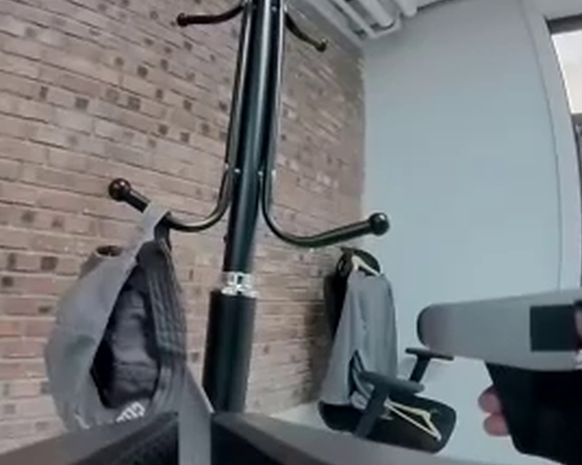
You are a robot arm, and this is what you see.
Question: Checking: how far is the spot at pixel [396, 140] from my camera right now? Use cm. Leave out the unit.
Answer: 201.4

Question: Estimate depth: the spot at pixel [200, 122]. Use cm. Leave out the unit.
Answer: 111.3

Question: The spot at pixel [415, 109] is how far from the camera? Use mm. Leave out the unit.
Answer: 1975

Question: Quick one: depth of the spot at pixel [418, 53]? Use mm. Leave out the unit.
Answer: 2017

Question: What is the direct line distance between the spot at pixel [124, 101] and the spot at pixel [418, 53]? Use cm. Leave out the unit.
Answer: 188.7

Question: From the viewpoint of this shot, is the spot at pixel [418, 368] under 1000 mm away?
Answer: No

